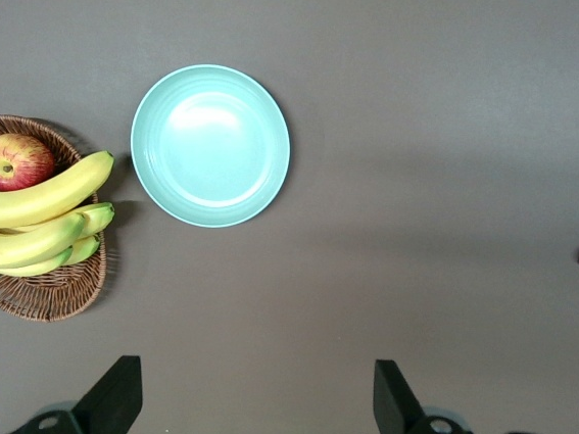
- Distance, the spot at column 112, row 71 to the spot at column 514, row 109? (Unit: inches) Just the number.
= 19.8
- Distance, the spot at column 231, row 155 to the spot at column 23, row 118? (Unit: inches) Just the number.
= 10.0
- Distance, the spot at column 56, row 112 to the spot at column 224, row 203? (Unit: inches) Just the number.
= 9.6
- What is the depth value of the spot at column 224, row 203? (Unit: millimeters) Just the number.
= 523
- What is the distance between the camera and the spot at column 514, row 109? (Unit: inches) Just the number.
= 19.6
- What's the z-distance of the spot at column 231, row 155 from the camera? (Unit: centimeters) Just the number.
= 51.1
